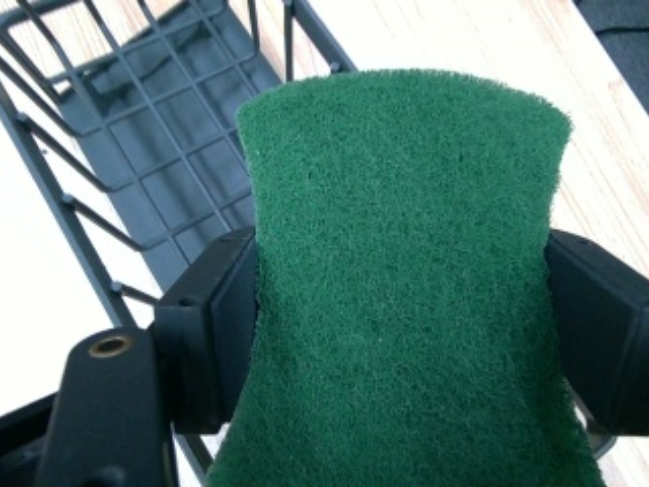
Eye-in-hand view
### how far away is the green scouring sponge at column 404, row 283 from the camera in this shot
8.2 cm

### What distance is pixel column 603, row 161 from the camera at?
24.8 cm

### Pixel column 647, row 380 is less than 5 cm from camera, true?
no

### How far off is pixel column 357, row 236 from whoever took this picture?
8.5 cm

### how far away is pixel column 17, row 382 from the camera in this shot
20.0 cm

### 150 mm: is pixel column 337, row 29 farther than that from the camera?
yes

